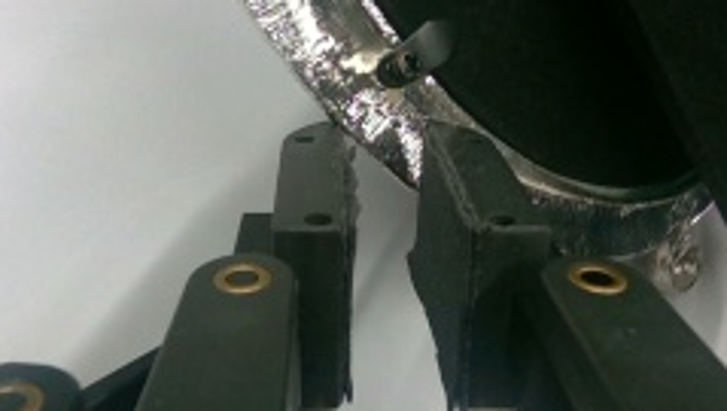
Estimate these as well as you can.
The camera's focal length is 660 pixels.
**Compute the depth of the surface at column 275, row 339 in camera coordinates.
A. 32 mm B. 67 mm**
B

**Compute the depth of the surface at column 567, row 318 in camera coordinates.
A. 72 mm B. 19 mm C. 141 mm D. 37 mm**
A

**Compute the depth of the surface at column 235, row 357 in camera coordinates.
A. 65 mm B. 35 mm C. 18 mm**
A

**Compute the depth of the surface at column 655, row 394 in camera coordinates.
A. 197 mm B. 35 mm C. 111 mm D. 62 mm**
D

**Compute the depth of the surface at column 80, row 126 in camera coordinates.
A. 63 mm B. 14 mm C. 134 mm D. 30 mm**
C

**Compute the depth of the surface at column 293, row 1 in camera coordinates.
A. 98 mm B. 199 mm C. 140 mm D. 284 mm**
A

